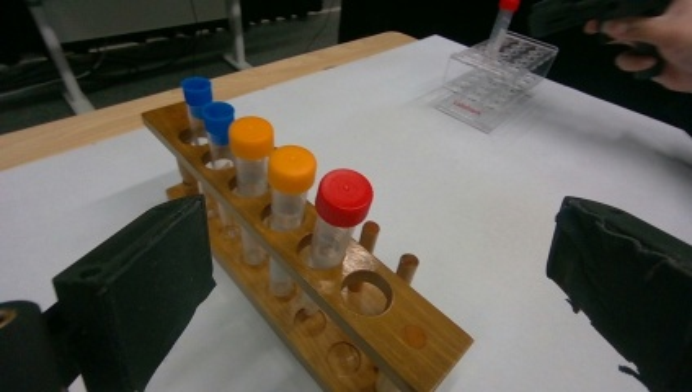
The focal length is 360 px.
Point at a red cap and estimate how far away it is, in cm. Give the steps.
Pixel: (345, 191)
Edges: (318, 185), (368, 210)
Apparent size = √((368 - 318)² + (210 - 185)²) = 56 px
Physical size ≈ 2.0 cm
Distance from the camera = focal length · physical size / apparent size = 360 · 2.0 / 56 = 12.9 cm
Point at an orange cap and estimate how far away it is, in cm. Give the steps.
Pixel: (291, 169)
Edges: (268, 169), (315, 169)
Apparent size = 315 - 268 = 47 px
Physical size ≈ 2.0 cm
Distance from the camera = focal length · physical size / apparent size = 360 · 2.0 / 47 = 15.3 cm
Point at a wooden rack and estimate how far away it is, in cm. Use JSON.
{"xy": [381, 338], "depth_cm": 14.0}
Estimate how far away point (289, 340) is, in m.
0.208
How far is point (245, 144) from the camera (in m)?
0.162
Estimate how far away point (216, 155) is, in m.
0.199
